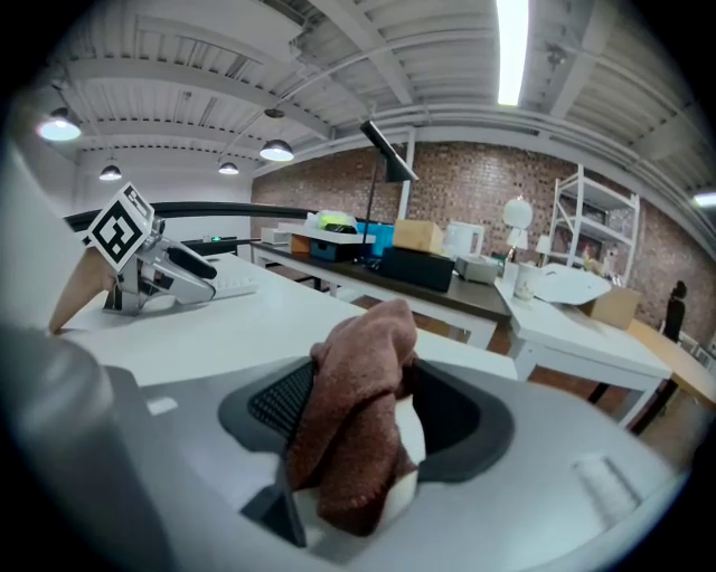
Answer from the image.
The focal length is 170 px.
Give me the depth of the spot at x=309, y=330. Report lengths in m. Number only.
0.197
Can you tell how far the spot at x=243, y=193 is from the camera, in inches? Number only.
185.9
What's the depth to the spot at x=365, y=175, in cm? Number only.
273.4
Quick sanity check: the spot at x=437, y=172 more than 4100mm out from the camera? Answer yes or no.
no
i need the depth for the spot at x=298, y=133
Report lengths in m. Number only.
3.001
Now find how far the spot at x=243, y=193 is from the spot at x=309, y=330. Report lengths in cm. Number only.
666.6
